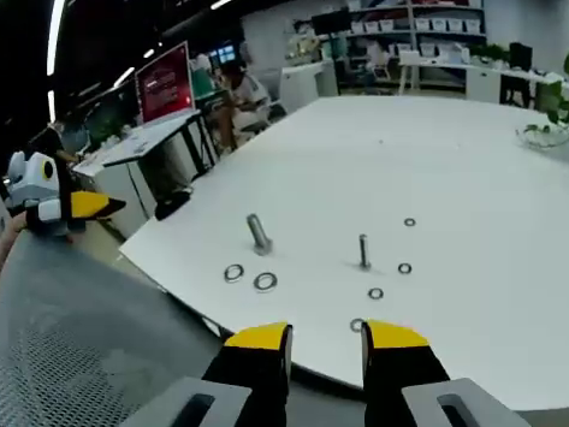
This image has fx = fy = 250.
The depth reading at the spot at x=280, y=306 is 0.327 m.
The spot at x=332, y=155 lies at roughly 0.654 m from the camera.
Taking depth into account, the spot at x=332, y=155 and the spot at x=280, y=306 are 0.449 m apart.
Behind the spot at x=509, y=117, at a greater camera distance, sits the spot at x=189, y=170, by 1.894 m.
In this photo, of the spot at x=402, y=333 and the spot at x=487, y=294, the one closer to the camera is the spot at x=402, y=333.
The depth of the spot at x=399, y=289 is 0.295 m.
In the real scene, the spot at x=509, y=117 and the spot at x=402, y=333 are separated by 1.064 m, point to point.
